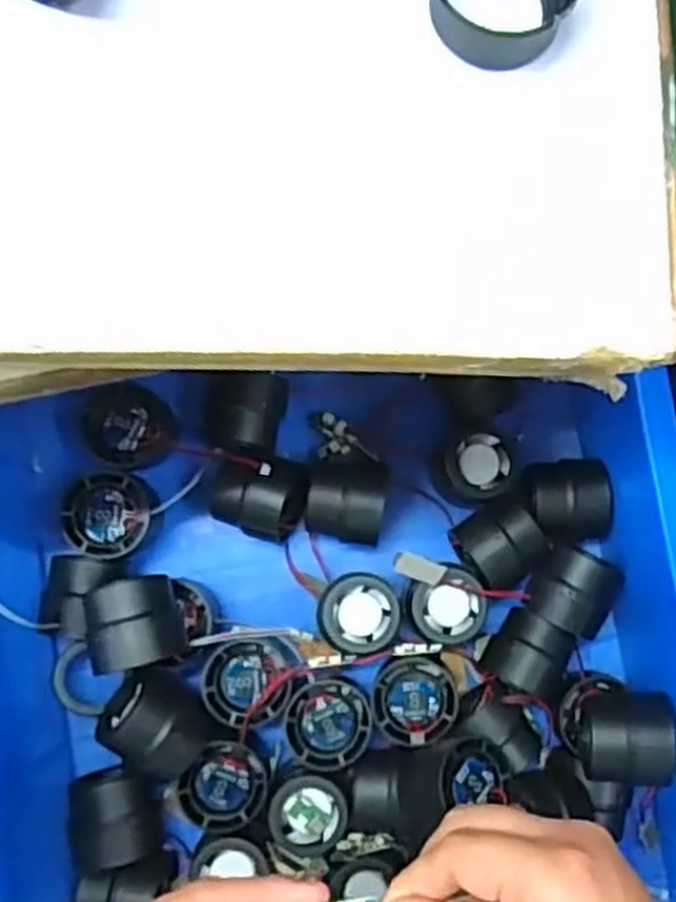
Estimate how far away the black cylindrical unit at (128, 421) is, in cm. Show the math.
Opposite edges: (79, 426), (177, 427)
True size ~ 6.2 cm
Size in pixels = sqrt((177 - 79)**2 + (427 - 426)**2) = 98 px
Focal length ~ 830 px
Distance from the camera = focal length * true size / size in pixels = 830 * 6.2 / 98 = 52.5 cm
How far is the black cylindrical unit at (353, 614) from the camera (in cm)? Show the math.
Opposite edges: (316, 615), (401, 615)
True size ~ 5.4 cm
Size in pixels = 401 - 316 = 85 px
Distance from the camera = focal length * true size / size in pixels = 830 * 5.4 / 85 = 52.7 cm
